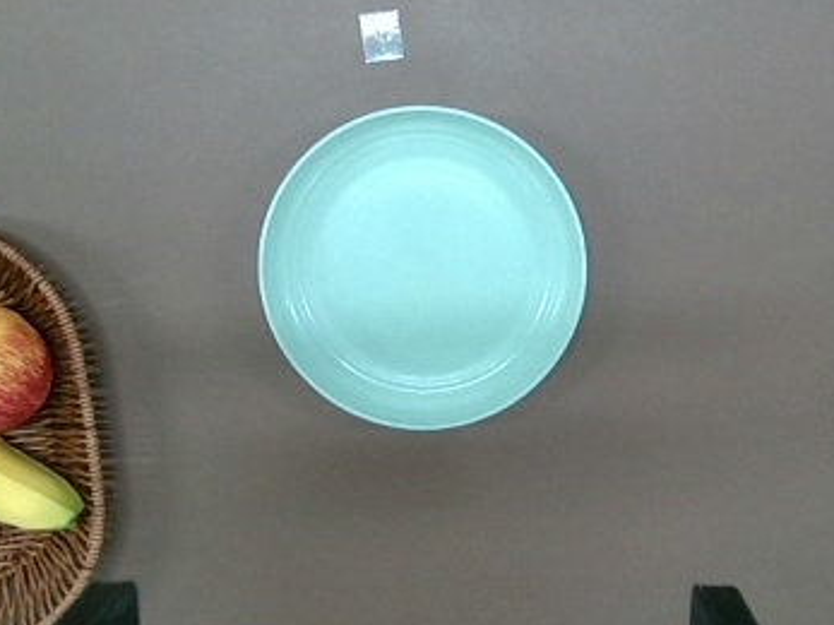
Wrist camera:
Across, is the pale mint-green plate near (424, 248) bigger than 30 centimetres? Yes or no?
No.
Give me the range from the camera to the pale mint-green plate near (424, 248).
Approx. 58.0 centimetres.
